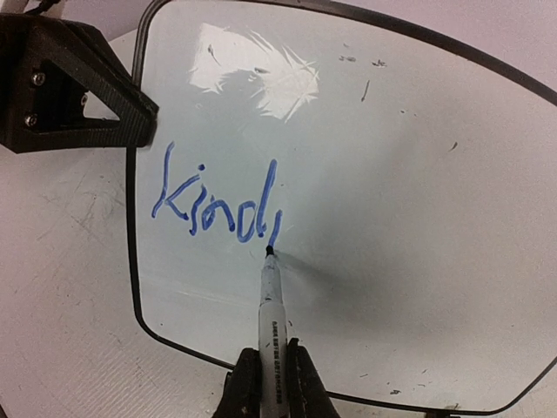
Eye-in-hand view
[INFO] the marker at (271, 313) z-depth: 99 millimetres
[INFO] the surface at (236, 66) camera range: 105 millimetres
[INFO] measured depth of the surface at (259, 382): 74 millimetres
[INFO] the surface at (343, 111) vs the surface at (146, 387) nearer: the surface at (343, 111)
[INFO] range to the surface at (481, 109): 91 millimetres
[INFO] the surface at (234, 206) depth value: 130 millimetres
[INFO] the surface at (160, 205) depth: 138 millimetres
